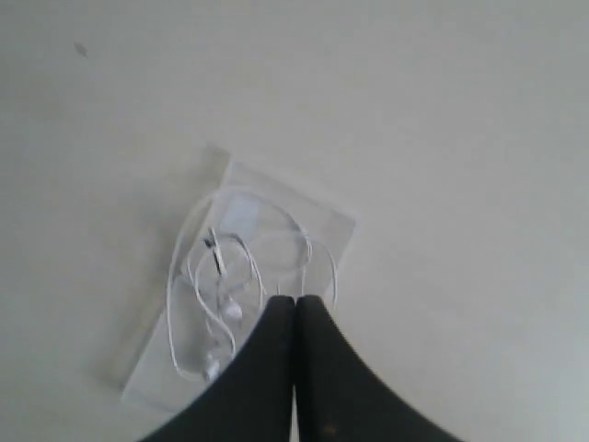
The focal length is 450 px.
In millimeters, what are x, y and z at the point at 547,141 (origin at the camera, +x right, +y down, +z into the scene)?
(204, -50, 367)

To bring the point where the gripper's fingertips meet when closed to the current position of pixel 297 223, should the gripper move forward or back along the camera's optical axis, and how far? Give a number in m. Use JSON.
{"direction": "forward", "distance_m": 0.234}

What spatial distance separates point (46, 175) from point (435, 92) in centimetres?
30.8

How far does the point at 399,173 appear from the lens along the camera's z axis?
1.180 ft

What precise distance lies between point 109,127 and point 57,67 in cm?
5.9

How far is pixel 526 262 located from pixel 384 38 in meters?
0.211

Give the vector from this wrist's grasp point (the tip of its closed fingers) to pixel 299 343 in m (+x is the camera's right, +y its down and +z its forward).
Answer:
(0.002, -0.002, -0.024)

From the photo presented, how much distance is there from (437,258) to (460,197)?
52mm

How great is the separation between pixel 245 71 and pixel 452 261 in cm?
22.0

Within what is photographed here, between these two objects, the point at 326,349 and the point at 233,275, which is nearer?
the point at 326,349

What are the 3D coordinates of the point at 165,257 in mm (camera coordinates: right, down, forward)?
(-97, 41, 347)

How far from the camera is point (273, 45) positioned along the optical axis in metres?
0.357

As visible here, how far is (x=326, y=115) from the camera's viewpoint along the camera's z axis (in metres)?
0.358

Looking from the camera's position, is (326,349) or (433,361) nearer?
(326,349)

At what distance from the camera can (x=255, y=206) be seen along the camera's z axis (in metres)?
0.352

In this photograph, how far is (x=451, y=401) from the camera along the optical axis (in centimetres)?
35.3

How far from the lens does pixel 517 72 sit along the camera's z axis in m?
0.367

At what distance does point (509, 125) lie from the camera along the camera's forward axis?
36.5 cm

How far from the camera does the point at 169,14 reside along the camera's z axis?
35.2 cm

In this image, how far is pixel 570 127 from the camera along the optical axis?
0.369 m

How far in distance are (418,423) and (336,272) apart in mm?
289

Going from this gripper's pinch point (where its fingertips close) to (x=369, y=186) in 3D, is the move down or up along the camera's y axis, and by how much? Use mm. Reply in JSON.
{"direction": "up", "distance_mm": 46}

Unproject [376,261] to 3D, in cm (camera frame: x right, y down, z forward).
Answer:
(6.6, 4.6, 35.5)

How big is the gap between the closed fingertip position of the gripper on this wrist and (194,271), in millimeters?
240
